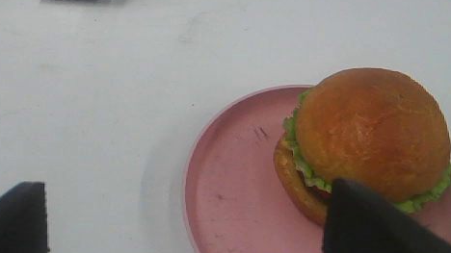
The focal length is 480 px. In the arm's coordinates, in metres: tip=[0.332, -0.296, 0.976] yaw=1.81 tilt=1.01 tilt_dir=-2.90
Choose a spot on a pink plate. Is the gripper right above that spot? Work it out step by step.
Pink plate: pixel (239, 215)
Where the gripper would land: below the picture
Offset right in the picture ≈ 0.048 m
Offset up in the picture ≈ 0.100 m
Picture right, in the arm's axes = (cos(yaw), sin(yaw)) = (cos(1.81), sin(1.81)) = (-0.237, 0.972)
Picture up, in the arm's axes = (-sin(yaw), cos(yaw)) = (-0.972, -0.237)
Move = offset right × picture right + offset up × picture up = 0.048 × (-0.237, 0.972) + 0.100 × (-0.972, -0.237) = (-0.109, 0.023) m
New position = tip + move = (0.332, -0.296) + (-0.109, 0.023) = (0.223, -0.273) m
Distance to move = √((-0.109)² + 0.023²) = 0.111 m
Lined up (within 0.02 m)? 0.111 ≥ 0.02, so no
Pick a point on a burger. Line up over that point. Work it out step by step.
Burger: pixel (369, 139)
Where the gripper would land: below the picture
Offset right in the picture ≈ 0.123 m
Offset up in the picture ≈ 0.114 m
Picture right, in the arm's axes = (cos(yaw), sin(yaw)) = (cos(1.81), sin(1.81)) = (-0.237, 0.972)
Picture up, in the arm's axes = (-sin(yaw), cos(yaw)) = (-0.972, -0.237)
Move = offset right × picture right + offset up × picture up = 0.123 × (-0.237, 0.972) + 0.114 × (-0.972, -0.237) = (-0.140, 0.093) m
New position = tip + move = (0.332, -0.296) + (-0.140, 0.093) = (0.192, -0.203) m
Distance to move = √((-0.140)² + 0.093²) = 0.168 m
Lined up already (within 0.02 m)? 0.168 ≥ 0.02, so no
